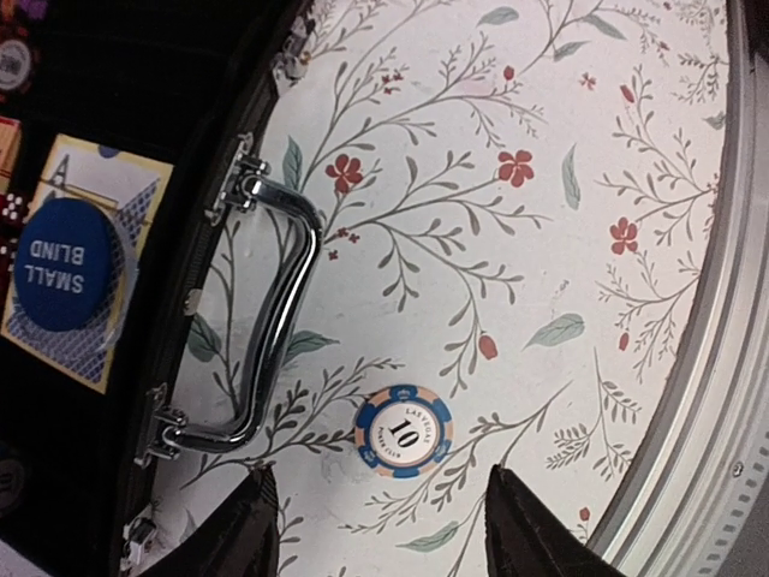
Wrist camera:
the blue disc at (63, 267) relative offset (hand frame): 111 mm left, 43 mm up, 42 mm forward
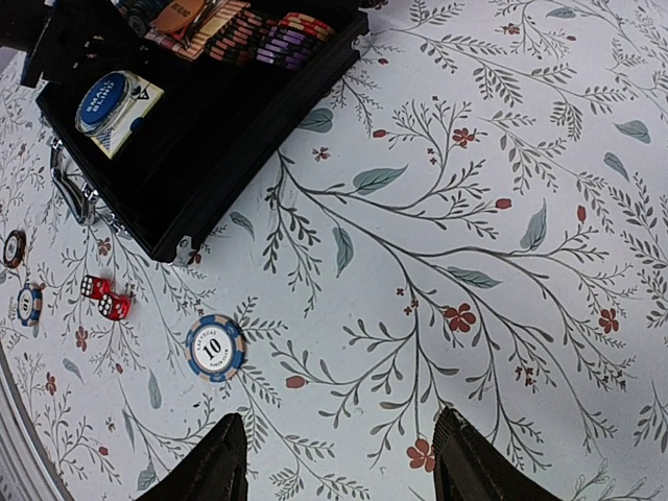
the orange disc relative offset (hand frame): 128 mm left, 165 mm up, 226 mm forward
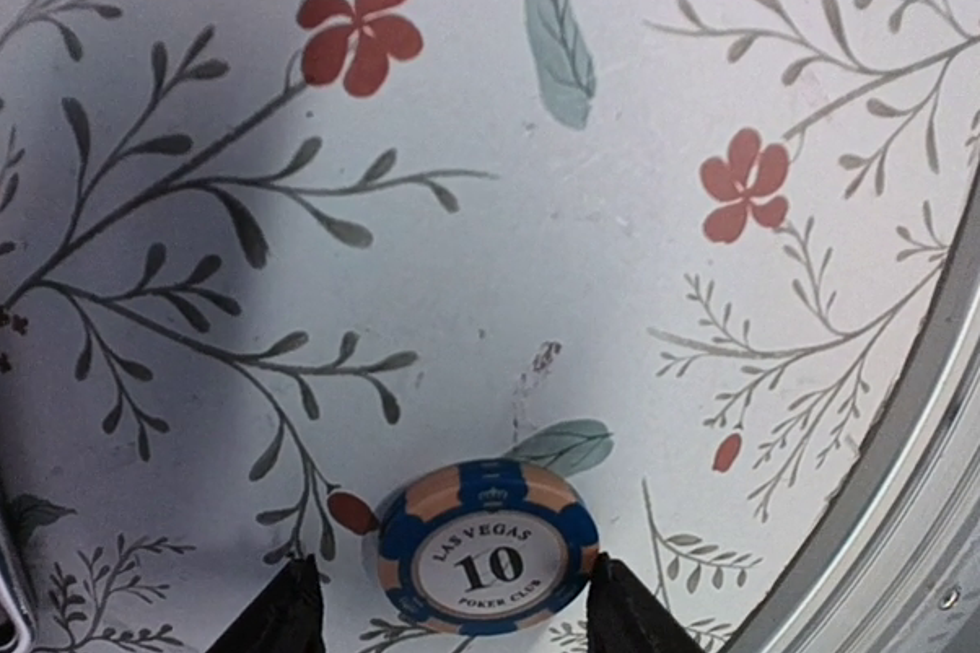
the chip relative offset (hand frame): 6 mm right, 12 mm up, 0 mm forward
